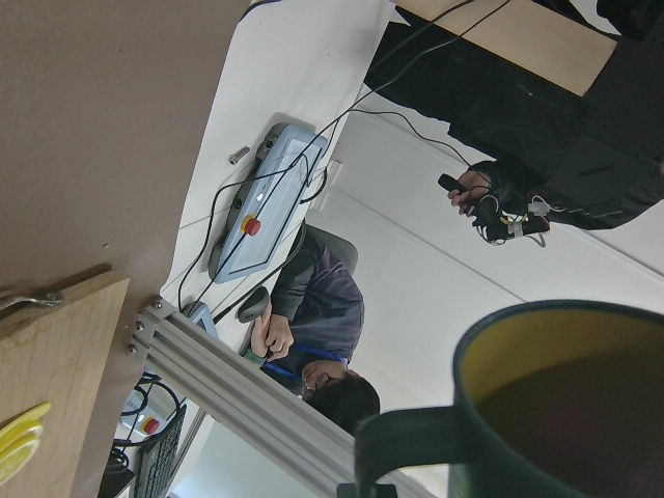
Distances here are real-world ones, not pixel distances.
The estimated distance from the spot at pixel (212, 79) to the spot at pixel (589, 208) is 29.9 inches.
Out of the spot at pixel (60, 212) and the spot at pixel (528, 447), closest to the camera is the spot at pixel (528, 447).
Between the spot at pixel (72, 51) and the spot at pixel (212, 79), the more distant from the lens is the spot at pixel (212, 79).
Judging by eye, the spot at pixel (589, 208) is 34.8 inches from the camera.
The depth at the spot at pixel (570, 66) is 31.8 inches.
